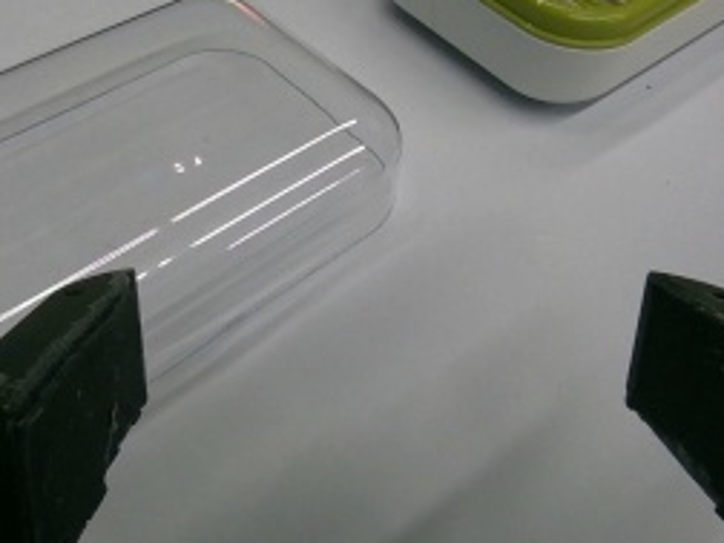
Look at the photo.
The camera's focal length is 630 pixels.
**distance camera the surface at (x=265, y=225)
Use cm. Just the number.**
17.8

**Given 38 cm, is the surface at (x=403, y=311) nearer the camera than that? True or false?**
true

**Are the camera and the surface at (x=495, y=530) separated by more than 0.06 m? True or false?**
true

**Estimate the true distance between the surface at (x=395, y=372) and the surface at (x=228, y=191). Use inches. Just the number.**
2.9

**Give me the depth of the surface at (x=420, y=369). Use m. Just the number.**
0.158

